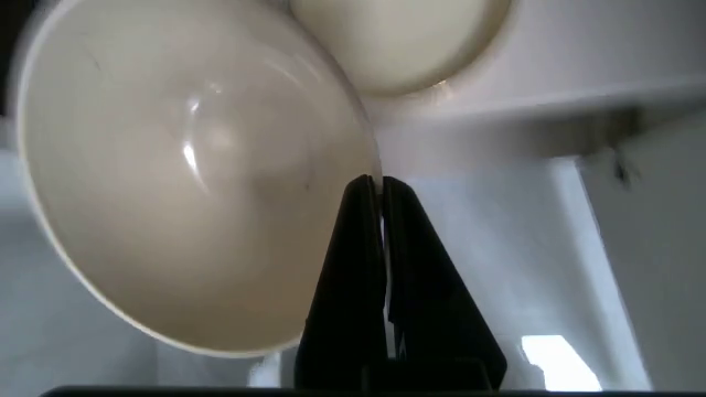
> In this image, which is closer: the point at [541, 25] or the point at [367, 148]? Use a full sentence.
Between the point at [541, 25] and the point at [367, 148], the lens is nearest to the point at [367, 148].
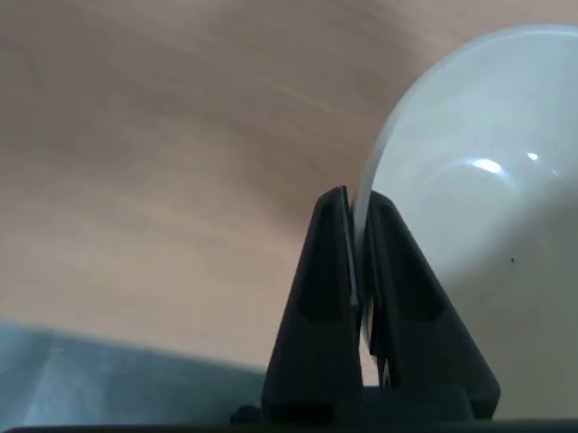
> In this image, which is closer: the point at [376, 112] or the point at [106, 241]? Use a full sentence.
Between the point at [376, 112] and the point at [106, 241], the lens is nearest to the point at [106, 241].
